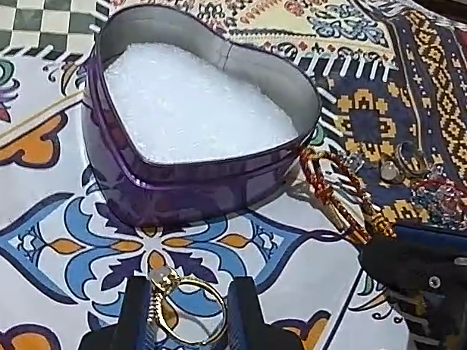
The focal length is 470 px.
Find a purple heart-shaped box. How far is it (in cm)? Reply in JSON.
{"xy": [143, 191], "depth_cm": 15.6}
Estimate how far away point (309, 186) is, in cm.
20.5
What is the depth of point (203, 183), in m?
0.161
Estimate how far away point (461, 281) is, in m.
0.130
